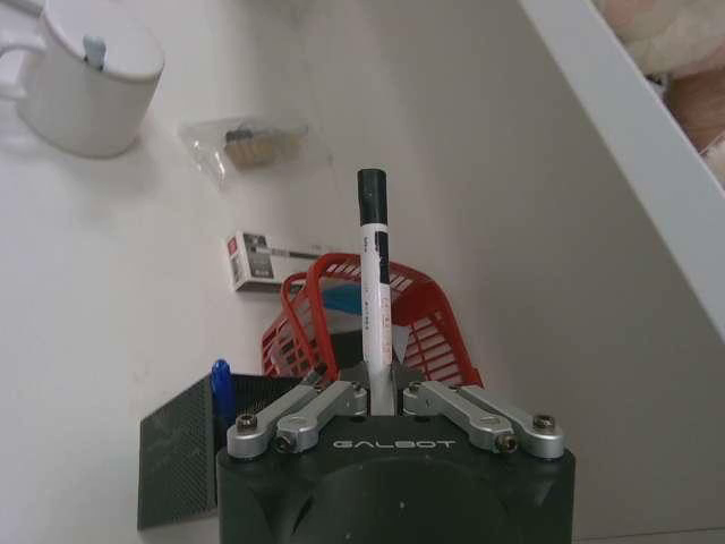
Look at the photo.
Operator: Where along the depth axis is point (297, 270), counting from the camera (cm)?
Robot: Somewhere near 45.9 cm.
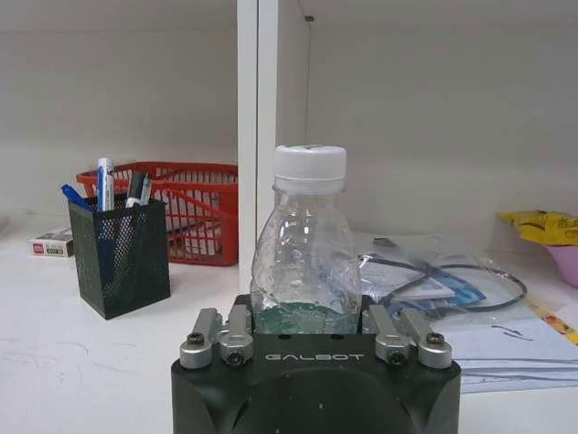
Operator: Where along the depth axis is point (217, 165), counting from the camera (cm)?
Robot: Somewhere near 59.5 cm.
